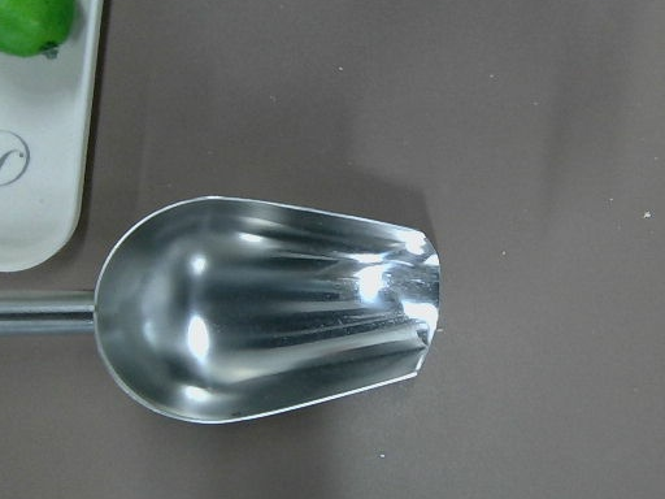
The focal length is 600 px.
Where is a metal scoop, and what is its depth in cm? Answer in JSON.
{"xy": [233, 311], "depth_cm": 27.4}
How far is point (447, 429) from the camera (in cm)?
30.6
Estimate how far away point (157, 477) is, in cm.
30.7
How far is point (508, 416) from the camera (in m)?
0.306
